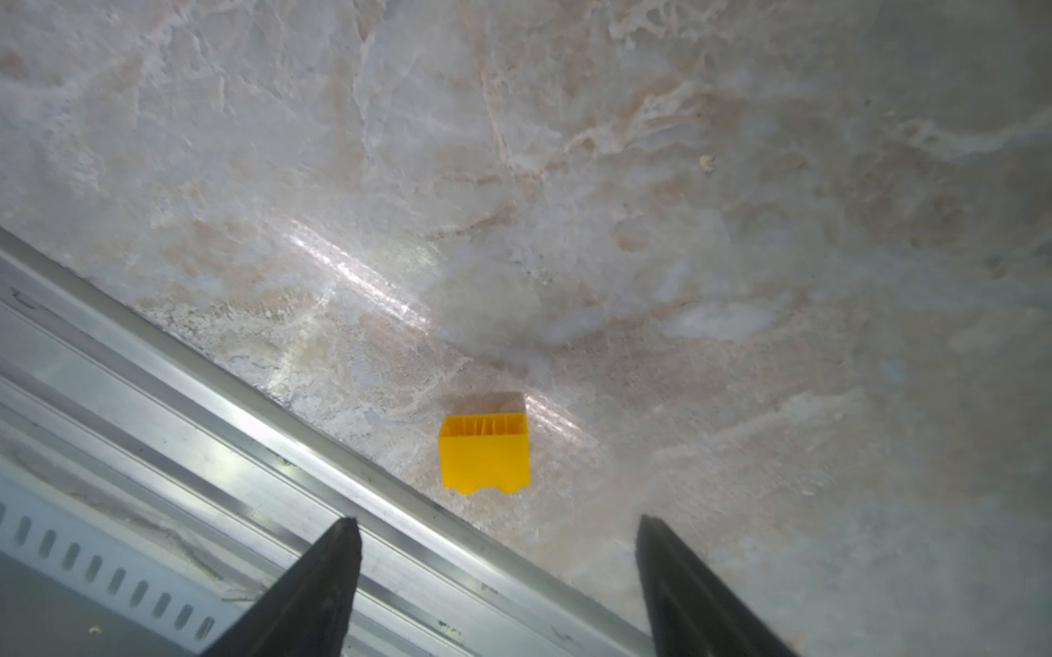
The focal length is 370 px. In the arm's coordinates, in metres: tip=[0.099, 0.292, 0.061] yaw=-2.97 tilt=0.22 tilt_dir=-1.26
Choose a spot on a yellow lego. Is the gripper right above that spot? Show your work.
Yellow lego: at (484, 443)
Spot straight below the gripper: (512, 456)
Error right in the picture ≈ -0.009 m
Error up in the picture ≈ 0.005 m
Picture right, in the arm's axes = (cos(yaw), sin(yaw)) = (cos(-2.97), sin(-2.97)) = (-0.985, -0.171)
Picture up, in the arm's axes = (-sin(yaw), cos(yaw)) = (0.171, -0.985)
Move = error right × picture right + error up × picture up = -0.009 × (-0.985, -0.171) + 0.005 × (0.171, -0.985) = (0.010, -0.003) m
Target = tip + move = (0.099, 0.292) + (0.010, -0.003) = (0.109, 0.289) m
Distance to move = √(0.010² + (-0.003)²) = 0.010 m
Lined up (within 0.02 m)? 0.010 < 0.02, so yes
